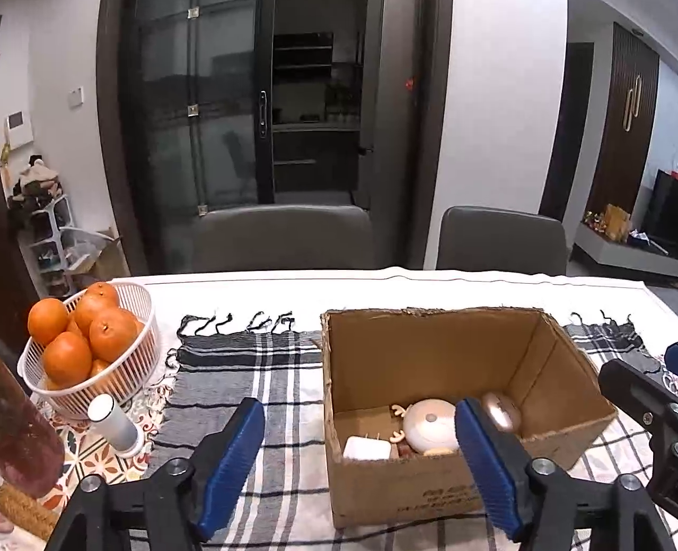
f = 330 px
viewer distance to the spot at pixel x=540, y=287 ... 609 mm
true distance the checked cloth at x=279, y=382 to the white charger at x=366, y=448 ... 158 mm
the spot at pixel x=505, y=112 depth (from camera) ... 1184 mm
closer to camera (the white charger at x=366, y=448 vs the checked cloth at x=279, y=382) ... The white charger
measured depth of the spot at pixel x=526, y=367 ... 313 mm
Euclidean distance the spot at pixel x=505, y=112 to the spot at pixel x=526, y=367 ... 1318 mm
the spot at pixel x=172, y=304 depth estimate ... 545 mm
